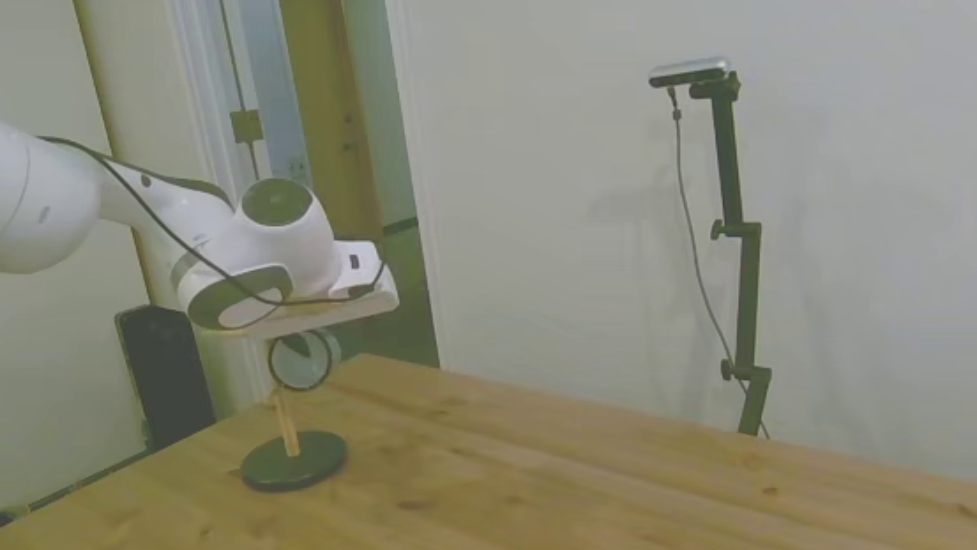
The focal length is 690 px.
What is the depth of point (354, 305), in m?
0.89
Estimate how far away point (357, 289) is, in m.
0.83
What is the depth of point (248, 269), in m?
0.71
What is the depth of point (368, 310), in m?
0.91
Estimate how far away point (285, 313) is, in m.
0.87
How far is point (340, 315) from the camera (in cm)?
89.8
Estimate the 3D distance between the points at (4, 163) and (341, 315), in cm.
46.3
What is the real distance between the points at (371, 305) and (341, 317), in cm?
4.4
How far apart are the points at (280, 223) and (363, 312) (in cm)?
24.1
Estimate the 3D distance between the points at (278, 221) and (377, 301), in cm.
23.0
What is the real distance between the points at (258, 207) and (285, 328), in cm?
23.8
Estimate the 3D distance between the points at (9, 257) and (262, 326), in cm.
38.0
